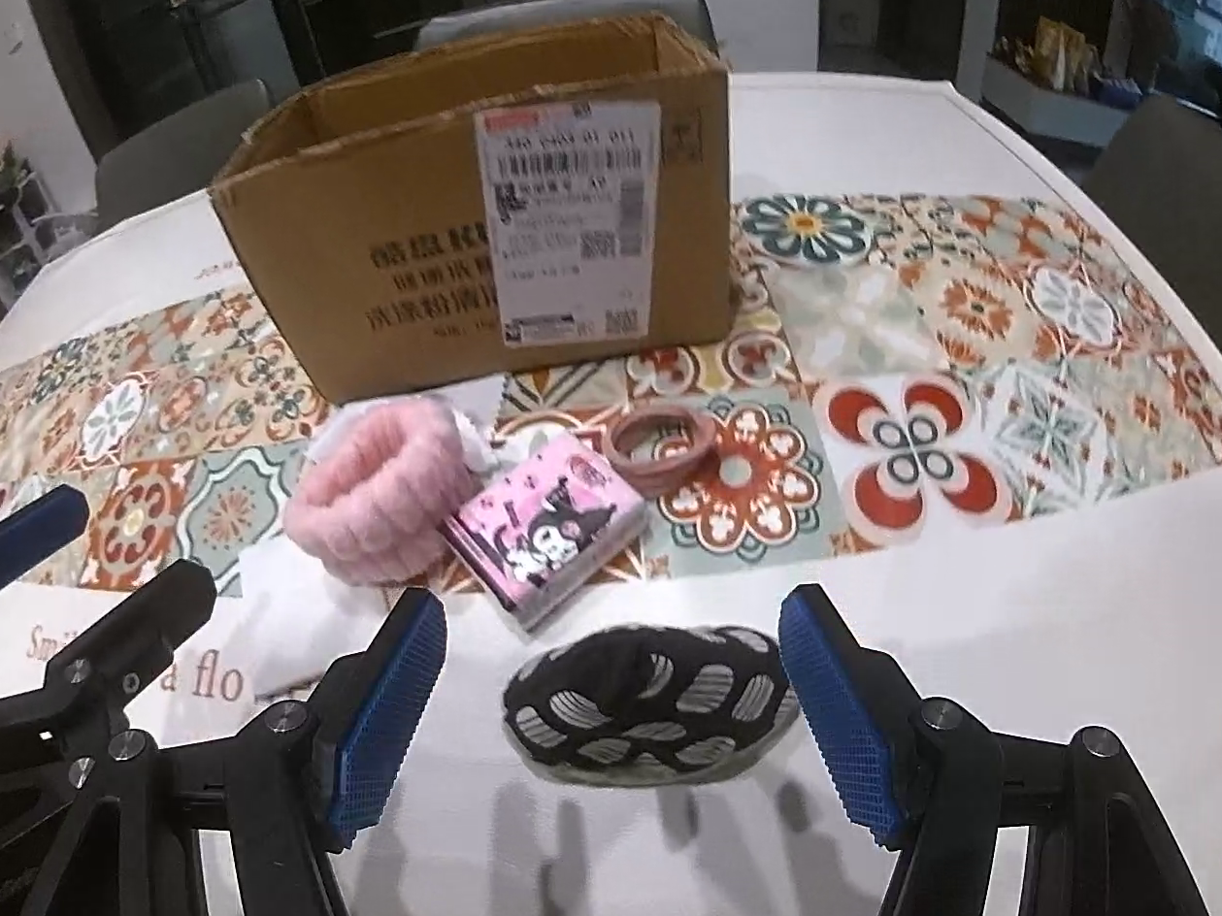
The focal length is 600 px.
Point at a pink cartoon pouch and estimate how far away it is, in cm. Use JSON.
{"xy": [555, 518], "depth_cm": 23.8}
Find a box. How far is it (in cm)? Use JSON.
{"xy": [502, 203], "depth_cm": 24.2}
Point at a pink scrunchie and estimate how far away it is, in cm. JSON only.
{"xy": [367, 509], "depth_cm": 21.6}
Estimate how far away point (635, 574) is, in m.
0.249
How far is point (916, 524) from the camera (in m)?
0.245
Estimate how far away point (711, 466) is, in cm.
27.9
